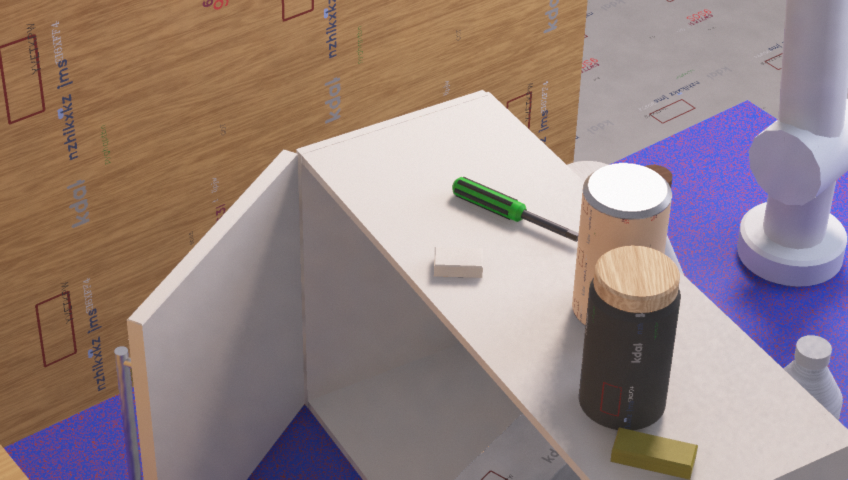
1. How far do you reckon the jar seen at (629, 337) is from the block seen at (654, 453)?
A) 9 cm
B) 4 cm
A
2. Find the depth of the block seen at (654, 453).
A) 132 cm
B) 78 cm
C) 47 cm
A
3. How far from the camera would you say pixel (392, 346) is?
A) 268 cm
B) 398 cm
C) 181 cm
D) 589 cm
C
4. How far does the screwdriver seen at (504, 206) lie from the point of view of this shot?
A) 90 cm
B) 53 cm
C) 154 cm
C
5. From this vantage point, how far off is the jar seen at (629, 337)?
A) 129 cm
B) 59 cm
A
